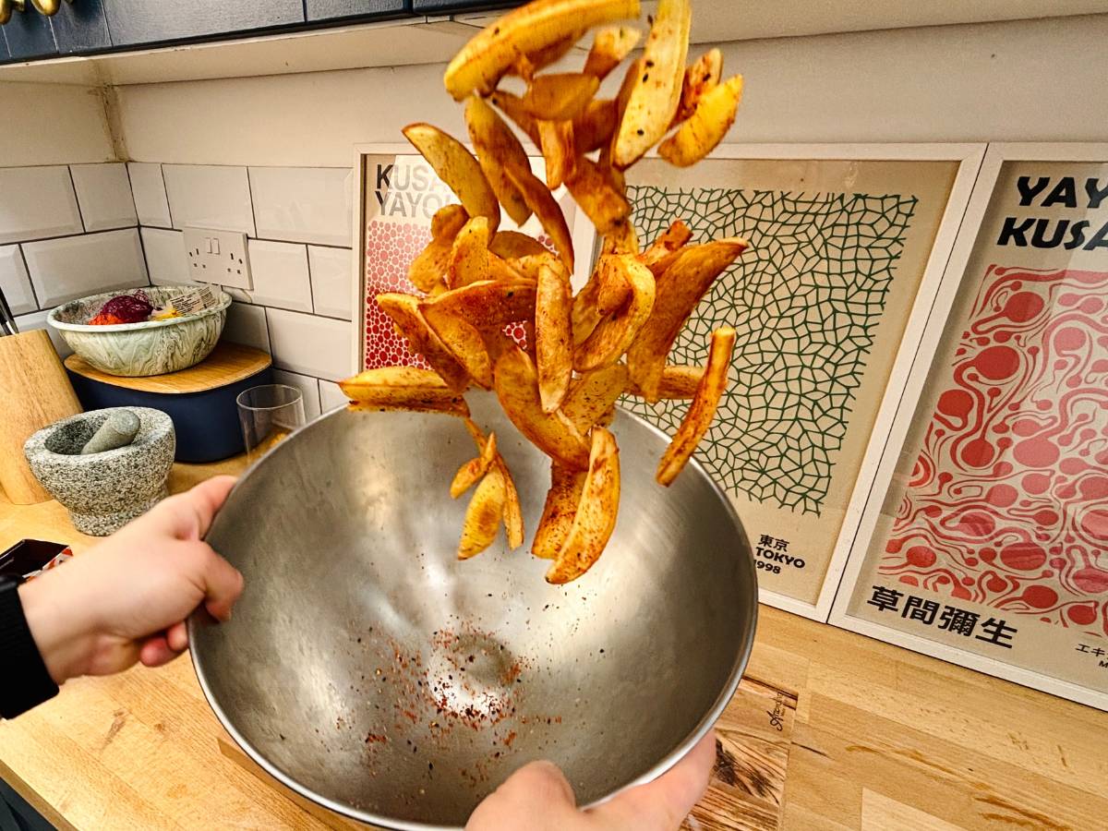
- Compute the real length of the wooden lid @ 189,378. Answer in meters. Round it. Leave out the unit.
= 0.26
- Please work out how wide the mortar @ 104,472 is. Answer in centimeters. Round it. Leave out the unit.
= 15
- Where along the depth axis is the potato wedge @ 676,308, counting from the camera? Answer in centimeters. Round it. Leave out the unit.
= 40
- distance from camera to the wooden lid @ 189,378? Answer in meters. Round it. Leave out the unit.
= 0.90
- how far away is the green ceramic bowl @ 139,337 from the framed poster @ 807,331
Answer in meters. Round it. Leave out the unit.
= 0.75
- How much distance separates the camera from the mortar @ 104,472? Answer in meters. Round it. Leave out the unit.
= 0.76
